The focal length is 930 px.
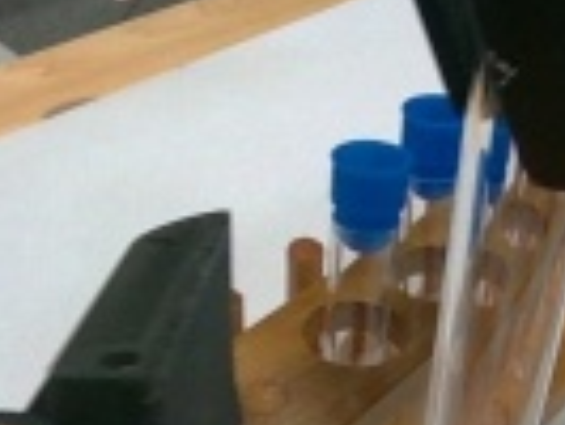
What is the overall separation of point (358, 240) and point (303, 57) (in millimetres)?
327

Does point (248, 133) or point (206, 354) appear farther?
point (248, 133)

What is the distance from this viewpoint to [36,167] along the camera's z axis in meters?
0.411

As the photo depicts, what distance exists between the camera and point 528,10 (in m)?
0.073

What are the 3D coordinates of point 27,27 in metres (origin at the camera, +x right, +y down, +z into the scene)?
(-0.540, -0.393, 2.039)

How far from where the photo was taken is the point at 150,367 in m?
0.076

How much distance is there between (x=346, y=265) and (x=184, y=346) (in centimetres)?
11.5

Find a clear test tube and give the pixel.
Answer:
(490, 384)

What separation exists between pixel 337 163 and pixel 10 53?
70.91 inches

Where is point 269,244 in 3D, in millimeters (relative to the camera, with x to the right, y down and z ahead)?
(-4, 13, 368)

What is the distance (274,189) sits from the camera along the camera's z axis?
400mm

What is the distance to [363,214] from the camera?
7.32 inches

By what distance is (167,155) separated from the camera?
1.382 ft

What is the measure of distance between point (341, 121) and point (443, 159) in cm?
25.1

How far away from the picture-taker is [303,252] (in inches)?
9.74

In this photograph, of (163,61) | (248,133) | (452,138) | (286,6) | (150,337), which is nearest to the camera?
(150,337)

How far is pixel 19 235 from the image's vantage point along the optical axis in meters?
0.370

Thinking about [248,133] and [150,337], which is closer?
[150,337]
